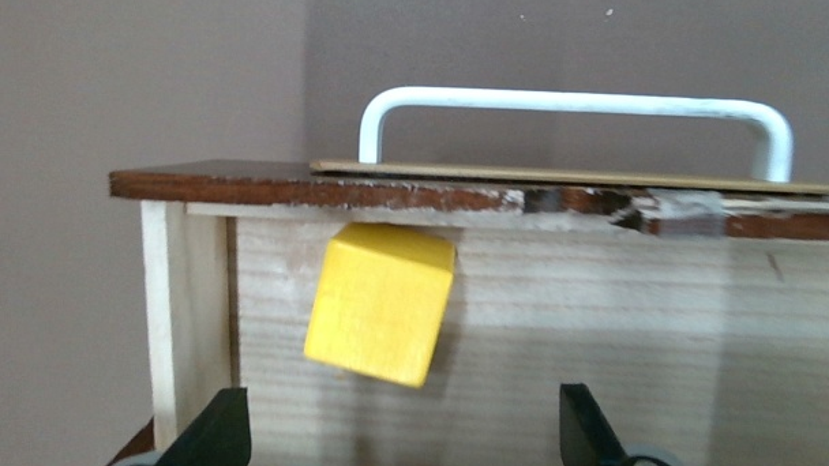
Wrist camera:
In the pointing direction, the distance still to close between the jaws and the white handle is 4 cm.
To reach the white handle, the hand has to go right.
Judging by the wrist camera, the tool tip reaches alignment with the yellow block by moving up.
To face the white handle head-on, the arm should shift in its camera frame up.
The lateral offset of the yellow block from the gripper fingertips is 1 cm left.
